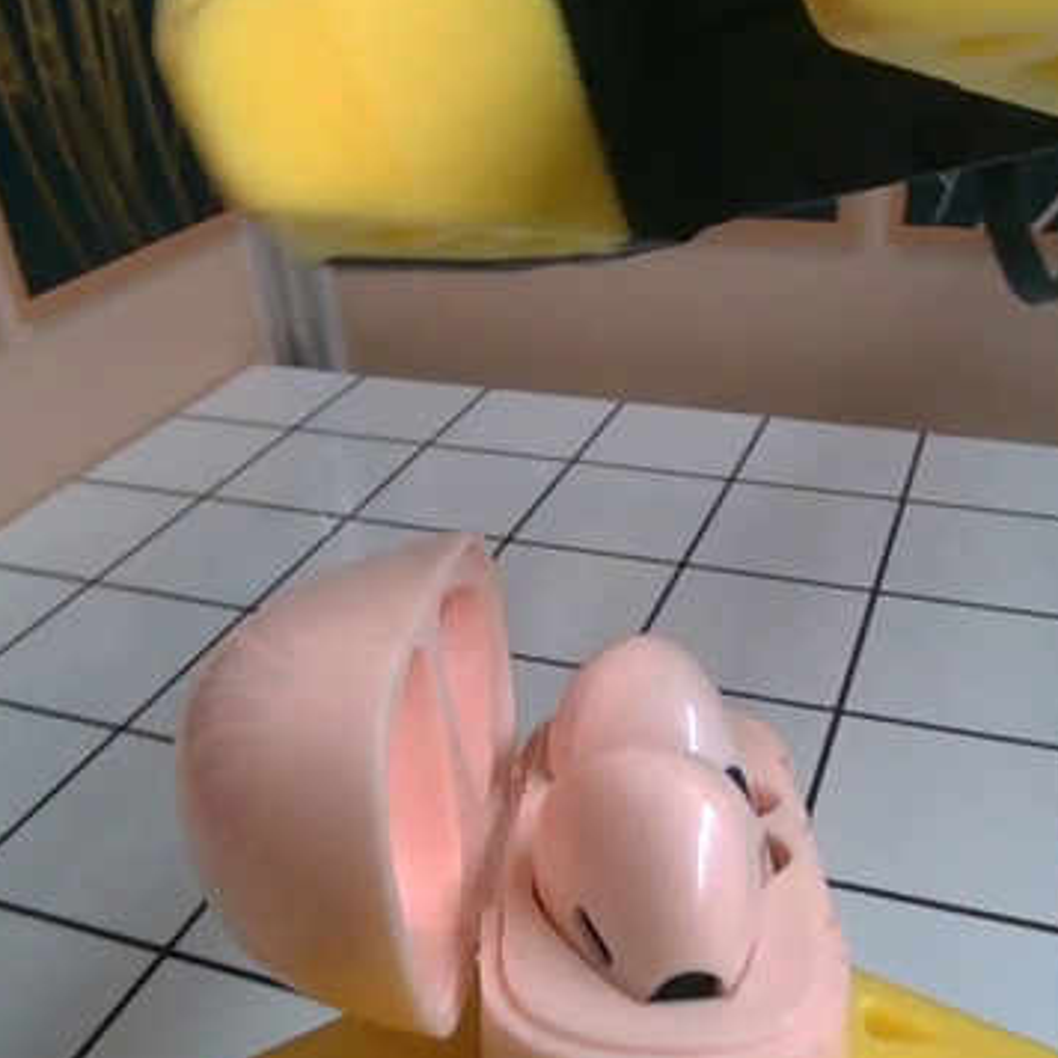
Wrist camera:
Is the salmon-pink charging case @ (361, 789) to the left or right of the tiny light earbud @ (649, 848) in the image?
Left.
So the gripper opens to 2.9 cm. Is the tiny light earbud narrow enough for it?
Yep.
